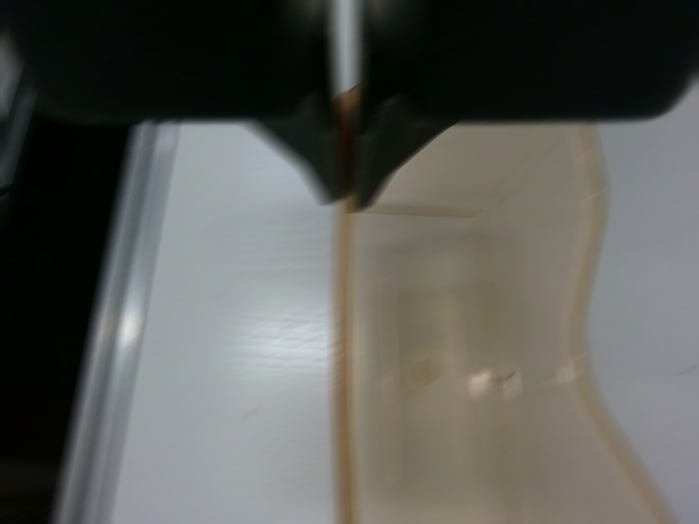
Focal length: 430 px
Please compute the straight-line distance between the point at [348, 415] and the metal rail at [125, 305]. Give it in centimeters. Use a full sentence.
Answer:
Taking depth into account, the point at [348, 415] and the metal rail at [125, 305] are 14.4 centimetres apart.
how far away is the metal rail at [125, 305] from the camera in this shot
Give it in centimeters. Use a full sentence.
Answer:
The metal rail at [125, 305] is at a depth of 24.8 centimetres.
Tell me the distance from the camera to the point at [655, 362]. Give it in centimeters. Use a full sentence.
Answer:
The point at [655, 362] appears at a camera distance of 20.5 centimetres.
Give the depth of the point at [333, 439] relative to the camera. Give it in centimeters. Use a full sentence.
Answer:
In this image, the depth of the point at [333, 439] is roughly 21.0 centimetres.
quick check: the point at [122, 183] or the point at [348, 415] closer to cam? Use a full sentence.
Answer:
Between the point at [122, 183] and the point at [348, 415], the one that comes first in depth is the point at [348, 415].
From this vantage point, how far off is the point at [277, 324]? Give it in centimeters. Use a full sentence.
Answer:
The estimated depth of the point at [277, 324] from the camera is 23.3 centimetres.
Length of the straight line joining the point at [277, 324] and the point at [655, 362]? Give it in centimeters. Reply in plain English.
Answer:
Straight-line distance, the point at [277, 324] to the point at [655, 362]: 18.9 centimetres.
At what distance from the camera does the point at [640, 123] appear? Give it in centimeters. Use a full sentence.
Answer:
Along the camera's viewing axis, the point at [640, 123] is 24.1 centimetres out.
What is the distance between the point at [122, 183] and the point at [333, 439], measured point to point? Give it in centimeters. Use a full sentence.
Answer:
The straight-line distance between the point at [122, 183] and the point at [333, 439] is 20.3 centimetres.
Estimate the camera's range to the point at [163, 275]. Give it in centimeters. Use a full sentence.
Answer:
From the lens, the point at [163, 275] is about 25.0 centimetres away.
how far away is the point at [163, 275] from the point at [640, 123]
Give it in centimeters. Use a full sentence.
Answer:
The point at [163, 275] lies at a distance from the point at [640, 123] of about 28.7 centimetres.
